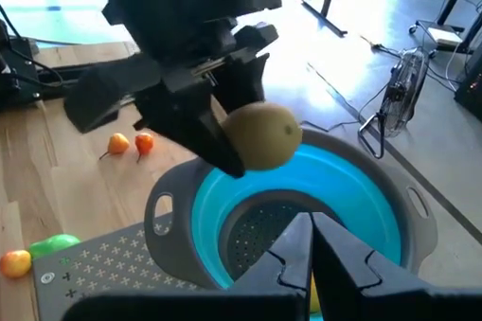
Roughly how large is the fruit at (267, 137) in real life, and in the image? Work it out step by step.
Actual span ≈ 4.9 cm
Opposite edges: (248, 104), (282, 164)
Span in pixels = √((282 − 248)² + (164 − 104)²) = 69 px
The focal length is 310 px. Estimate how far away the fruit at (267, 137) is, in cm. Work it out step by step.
Distance = focal length × actual span ÷ span in pixels = 310 × 4.9 ÷ 69 = 22.0 cm
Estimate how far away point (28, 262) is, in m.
0.371
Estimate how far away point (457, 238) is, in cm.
166.2
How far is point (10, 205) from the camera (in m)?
0.426
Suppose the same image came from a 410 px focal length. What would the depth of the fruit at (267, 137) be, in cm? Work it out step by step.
Distance = focal length × actual span ÷ span in pixels = 410 × 4.9 ÷ 69 = 29.1 cm
